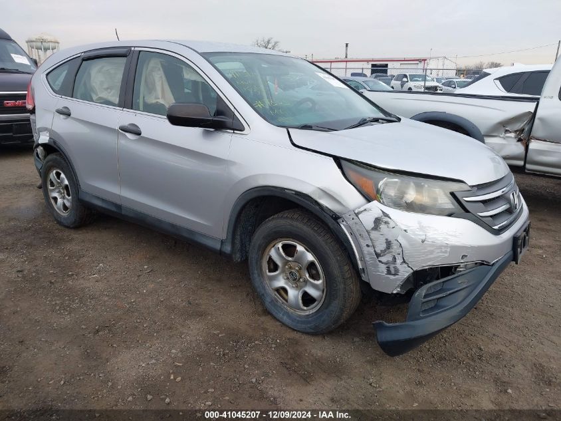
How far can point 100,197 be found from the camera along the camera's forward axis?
3.92 m

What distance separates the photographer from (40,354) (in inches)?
105

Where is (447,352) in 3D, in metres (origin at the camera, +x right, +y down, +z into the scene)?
(1.00, 0.86, 2.73)

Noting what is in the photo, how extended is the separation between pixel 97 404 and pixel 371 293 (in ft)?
5.10

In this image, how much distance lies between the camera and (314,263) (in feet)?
8.75

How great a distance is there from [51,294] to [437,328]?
8.91 feet

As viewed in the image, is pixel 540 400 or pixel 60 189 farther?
pixel 60 189

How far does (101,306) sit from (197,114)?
1.53 m

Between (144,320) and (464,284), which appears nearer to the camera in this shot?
(464,284)

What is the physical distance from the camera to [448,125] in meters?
5.63

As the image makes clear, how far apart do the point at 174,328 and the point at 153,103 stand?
1676 millimetres

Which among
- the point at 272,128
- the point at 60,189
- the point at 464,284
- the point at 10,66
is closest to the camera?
the point at 464,284

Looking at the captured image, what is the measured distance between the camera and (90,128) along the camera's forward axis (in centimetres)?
384

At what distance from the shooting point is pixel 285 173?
2621 millimetres

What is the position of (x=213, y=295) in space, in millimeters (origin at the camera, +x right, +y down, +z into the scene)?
(-502, 639, 3401)

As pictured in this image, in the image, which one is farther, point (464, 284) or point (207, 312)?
point (207, 312)

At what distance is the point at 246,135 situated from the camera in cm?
285

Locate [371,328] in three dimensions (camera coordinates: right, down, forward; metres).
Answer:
(0.60, 0.78, 2.99)

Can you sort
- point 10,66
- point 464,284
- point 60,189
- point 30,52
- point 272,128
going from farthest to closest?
point 30,52 → point 10,66 → point 60,189 → point 272,128 → point 464,284

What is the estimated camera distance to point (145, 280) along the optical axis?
3.62m

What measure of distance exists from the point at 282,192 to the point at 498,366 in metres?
1.60

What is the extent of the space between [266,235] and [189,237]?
748mm

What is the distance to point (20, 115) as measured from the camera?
7.66 m
